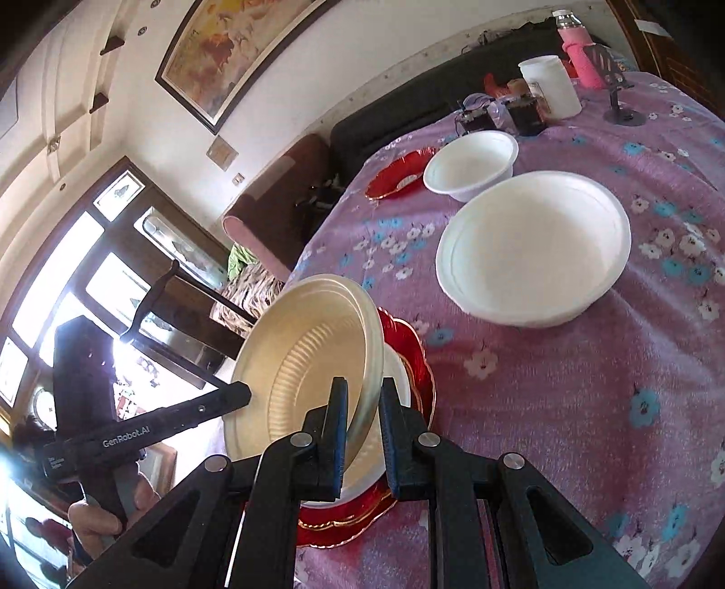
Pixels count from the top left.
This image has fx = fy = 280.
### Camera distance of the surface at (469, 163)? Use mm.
322 mm or so.

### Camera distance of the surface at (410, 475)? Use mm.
66 mm or so.

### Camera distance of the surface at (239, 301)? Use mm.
2190 mm or so.

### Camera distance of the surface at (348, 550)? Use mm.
134 mm or so.

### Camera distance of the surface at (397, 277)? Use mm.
318 mm or so.

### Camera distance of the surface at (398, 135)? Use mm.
1385 mm or so.

